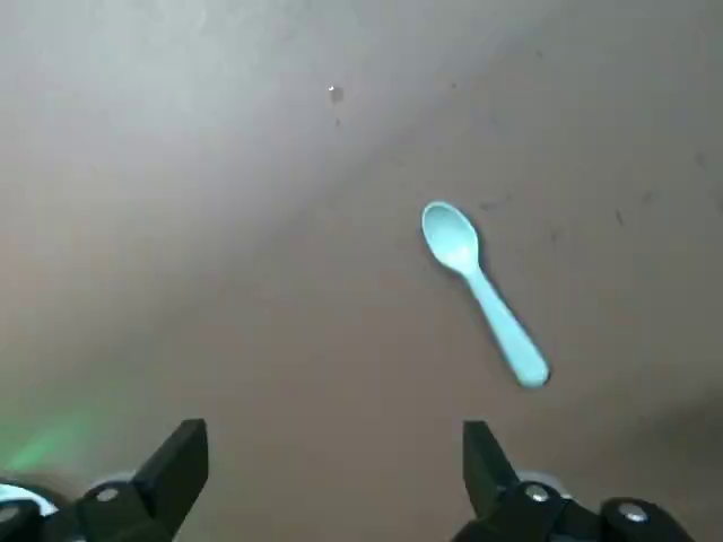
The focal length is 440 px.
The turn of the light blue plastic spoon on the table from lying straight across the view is 54 degrees.
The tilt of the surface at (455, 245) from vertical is 87 degrees.
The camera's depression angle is 72 degrees.
